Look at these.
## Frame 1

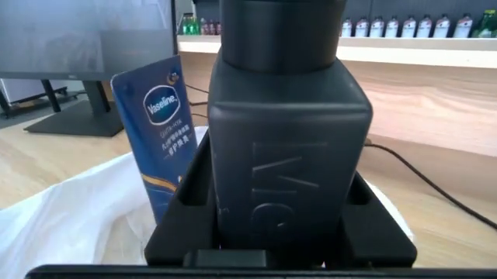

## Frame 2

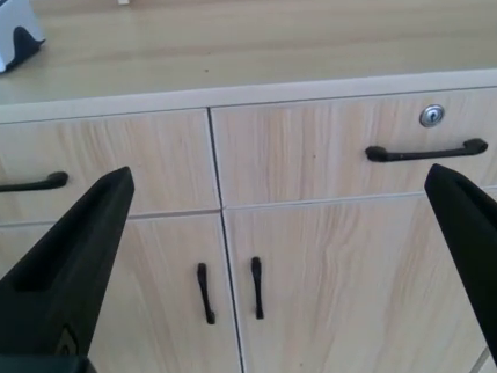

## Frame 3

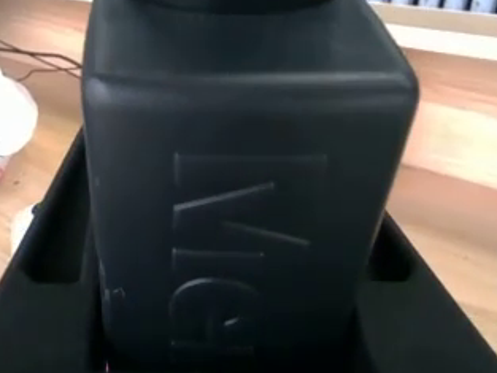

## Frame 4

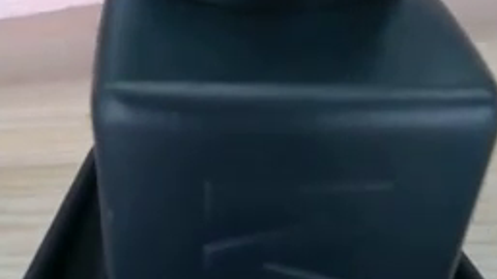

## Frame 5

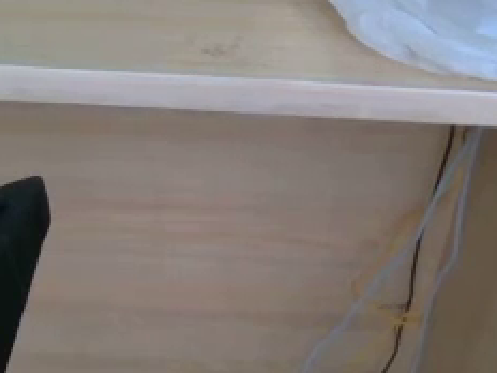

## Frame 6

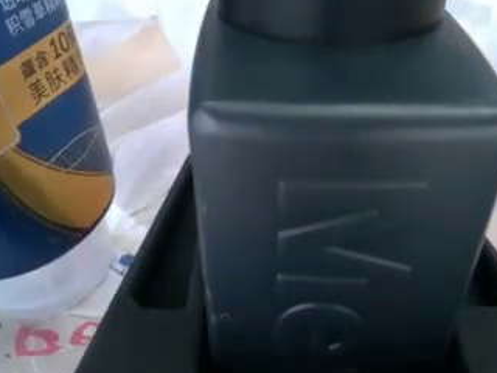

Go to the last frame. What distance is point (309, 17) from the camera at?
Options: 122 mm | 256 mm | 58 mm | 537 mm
58 mm
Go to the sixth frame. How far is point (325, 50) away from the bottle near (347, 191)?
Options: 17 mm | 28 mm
17 mm
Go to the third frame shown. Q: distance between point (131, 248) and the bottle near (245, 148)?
20 mm
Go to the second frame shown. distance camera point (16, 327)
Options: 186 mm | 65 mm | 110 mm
65 mm
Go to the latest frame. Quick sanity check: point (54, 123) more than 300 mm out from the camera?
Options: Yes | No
No
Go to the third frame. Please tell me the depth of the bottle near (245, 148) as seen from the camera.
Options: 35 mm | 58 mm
58 mm
